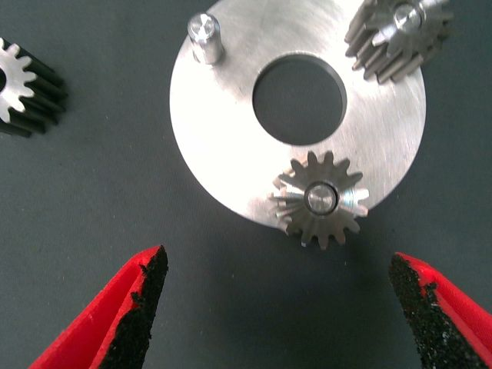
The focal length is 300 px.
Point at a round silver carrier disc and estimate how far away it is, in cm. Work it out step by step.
Pixel: (236, 161)
Edge pixels: (171, 114), (425, 114)
Size in pixels = 425 - 171 = 254 px
Actual size ≈ 13.4 cm
Distance = focal length * actual size / size in pixels = 300 * 13.4 / 254 = 15.8 cm
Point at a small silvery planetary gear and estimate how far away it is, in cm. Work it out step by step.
Pixel: (393, 36)
Edge pixels: (346, 41), (442, 41)
Size in pixels = 442 - 346 = 96 px
Actual size ≈ 4.4 cm
Distance = focal length * actual size / size in pixels = 300 * 4.4 / 96 = 13.8 cm
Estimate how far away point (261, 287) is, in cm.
15.6
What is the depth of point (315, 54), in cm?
15.7
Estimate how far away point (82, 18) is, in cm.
16.1
